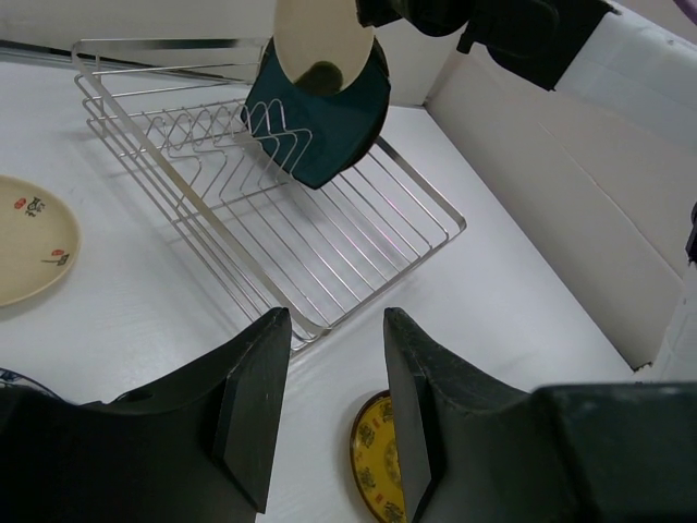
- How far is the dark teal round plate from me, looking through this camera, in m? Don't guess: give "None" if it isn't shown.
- About 0.548 meters
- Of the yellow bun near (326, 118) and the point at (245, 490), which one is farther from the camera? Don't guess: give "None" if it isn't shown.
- None
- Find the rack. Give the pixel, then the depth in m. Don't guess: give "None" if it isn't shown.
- (359, 245), 0.613 meters
